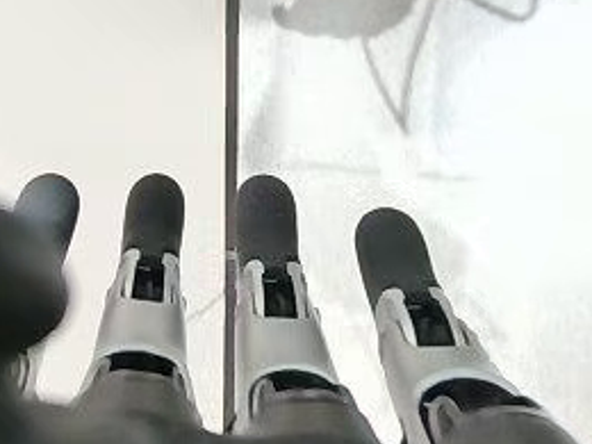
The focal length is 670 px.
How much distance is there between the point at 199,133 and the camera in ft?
1.778

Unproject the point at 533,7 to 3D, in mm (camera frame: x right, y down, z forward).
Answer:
(191, -177, 605)

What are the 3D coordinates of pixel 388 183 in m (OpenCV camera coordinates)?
(0.082, -0.036, 0.654)

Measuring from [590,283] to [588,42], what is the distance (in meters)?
0.199

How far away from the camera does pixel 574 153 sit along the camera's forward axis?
621mm

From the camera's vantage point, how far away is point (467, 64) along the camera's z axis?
0.623 metres

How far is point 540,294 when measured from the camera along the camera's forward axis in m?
0.646

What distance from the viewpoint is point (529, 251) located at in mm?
642

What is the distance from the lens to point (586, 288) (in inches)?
25.13

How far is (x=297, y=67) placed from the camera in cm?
64.9

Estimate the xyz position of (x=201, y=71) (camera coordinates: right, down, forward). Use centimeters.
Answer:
(-7.5, -12.1, 53.7)

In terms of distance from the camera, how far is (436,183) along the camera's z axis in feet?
2.123

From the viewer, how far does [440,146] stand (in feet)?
2.099
